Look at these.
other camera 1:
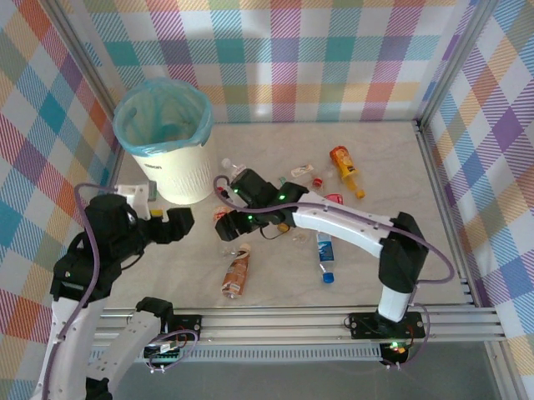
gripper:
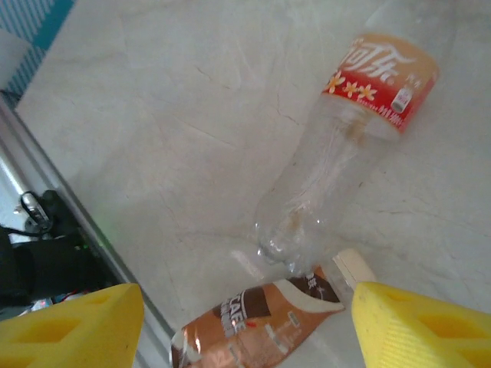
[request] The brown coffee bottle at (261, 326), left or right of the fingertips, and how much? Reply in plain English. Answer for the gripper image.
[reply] Centering the tool tip on the brown coffee bottle at (261, 326) calls for a sideways translation of 1.1 cm to the right.
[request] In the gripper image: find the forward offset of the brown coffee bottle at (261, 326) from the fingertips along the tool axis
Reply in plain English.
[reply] The axial distance from the jaws to the brown coffee bottle at (261, 326) is 7.5 cm.
